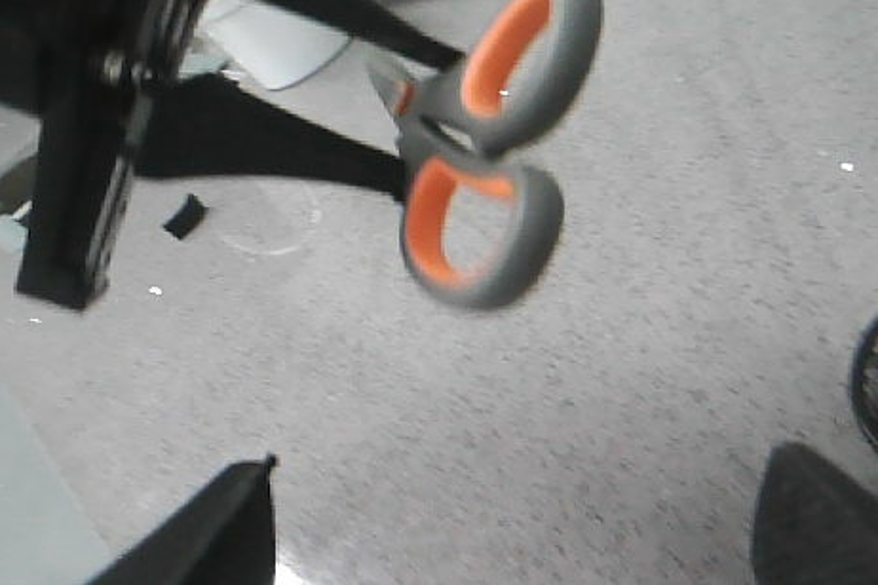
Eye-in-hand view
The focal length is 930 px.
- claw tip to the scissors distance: 10.8 cm
